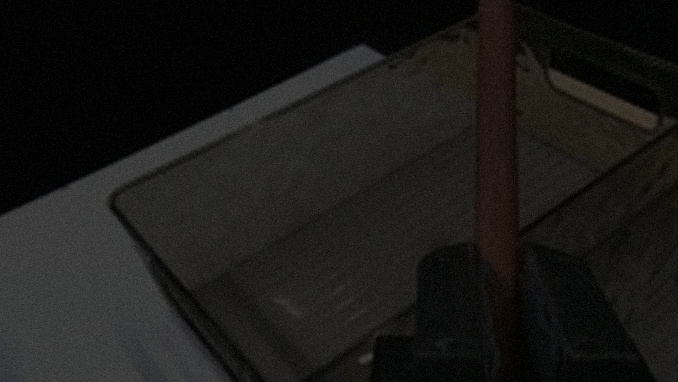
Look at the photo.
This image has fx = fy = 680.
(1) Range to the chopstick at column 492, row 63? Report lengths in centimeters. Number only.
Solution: 13
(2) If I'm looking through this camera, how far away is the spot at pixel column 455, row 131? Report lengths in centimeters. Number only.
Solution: 44
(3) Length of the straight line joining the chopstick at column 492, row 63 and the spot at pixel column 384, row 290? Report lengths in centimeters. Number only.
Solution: 24
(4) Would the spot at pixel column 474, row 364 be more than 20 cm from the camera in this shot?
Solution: No
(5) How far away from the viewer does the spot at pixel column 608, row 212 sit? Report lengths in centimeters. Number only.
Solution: 29
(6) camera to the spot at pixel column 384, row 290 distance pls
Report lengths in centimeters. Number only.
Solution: 35
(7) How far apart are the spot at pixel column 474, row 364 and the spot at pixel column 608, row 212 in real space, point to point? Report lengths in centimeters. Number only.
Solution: 25
